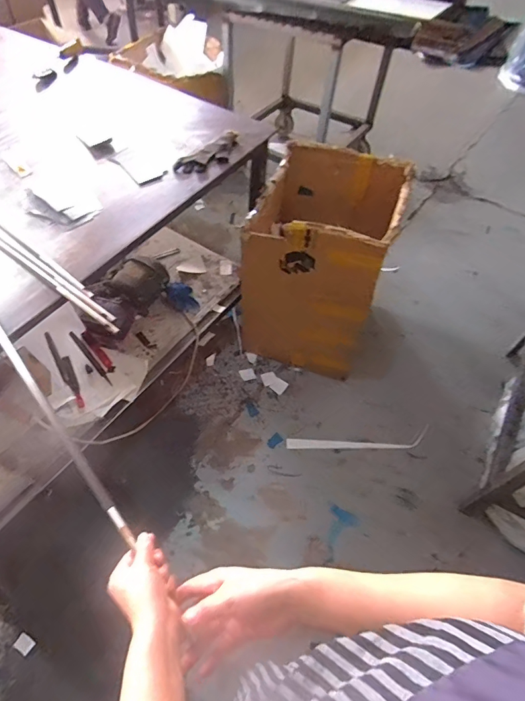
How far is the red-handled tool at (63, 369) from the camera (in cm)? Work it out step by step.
Opposite edges: (48, 332), (81, 409)
Actual size across the view ~ 29.8 cm
Apparent size = sqrt((81 - 48)**2 + (409 - 332)**2) = 84 px
Focal length ~ 430 px
Depth = focal length * actual size / apparent size = 430 * 29.8 / 84 = 152.5 cm
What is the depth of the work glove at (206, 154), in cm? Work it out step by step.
Opposite edges: (173, 171), (238, 135)
Actual size across the view ~ 20.9 cm
Apparent size = sqrt((238 - 173)**2 + (171 - 135)**2) = 74 px
Depth = focal length * actual size / apparent size = 430 * 20.9 / 74 = 121.4 cm
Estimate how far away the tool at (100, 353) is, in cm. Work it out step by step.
Opposite edges: (84, 331), (114, 371)
Actual size across the view ~ 18.0 cm
Apparent size = sqrt((114 - 84)**2 + (371 - 331)**2) = 50 px
Depth = focal length * actual size / apparent size = 430 * 18.0 / 50 = 154.8 cm
